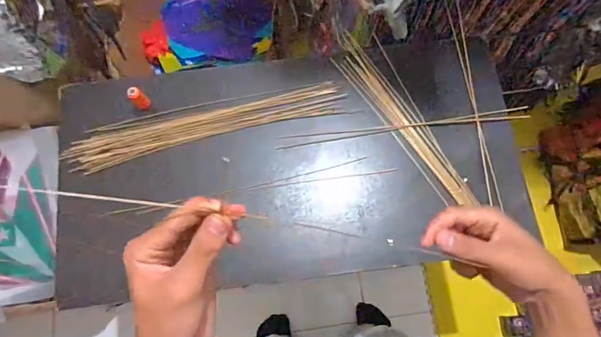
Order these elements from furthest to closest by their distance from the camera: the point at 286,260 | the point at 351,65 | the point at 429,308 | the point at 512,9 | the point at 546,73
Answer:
1. the point at 429,308
2. the point at 546,73
3. the point at 512,9
4. the point at 351,65
5. the point at 286,260

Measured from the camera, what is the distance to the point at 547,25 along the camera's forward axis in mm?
1025

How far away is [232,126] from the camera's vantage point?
0.758 m

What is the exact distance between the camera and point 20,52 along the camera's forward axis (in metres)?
0.810

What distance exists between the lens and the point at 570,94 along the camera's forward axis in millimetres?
1361

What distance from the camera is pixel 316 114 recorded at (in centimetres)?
75.5

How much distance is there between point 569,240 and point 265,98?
3.870ft

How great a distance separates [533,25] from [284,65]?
29.67 inches

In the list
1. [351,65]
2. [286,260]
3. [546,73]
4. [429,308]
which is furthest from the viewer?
[429,308]

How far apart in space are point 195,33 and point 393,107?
91.0cm

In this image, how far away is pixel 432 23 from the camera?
33.28 inches

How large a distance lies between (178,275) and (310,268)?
0.416 metres

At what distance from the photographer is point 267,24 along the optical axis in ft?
4.639

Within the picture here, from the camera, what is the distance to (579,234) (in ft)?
4.322

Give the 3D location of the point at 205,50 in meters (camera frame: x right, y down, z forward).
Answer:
(-0.318, -0.399, 1.414)

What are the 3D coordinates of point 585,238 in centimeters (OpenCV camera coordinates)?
(89.0, 22.0, 131.4)

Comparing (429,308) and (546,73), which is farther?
(429,308)

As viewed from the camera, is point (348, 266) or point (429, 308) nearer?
point (348, 266)

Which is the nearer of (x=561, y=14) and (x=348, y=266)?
(x=348, y=266)

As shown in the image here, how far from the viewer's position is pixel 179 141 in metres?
0.756

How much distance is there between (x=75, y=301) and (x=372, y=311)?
0.944 m

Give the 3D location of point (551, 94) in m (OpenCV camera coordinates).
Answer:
(0.853, -0.251, 1.428)

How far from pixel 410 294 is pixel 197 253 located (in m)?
1.215
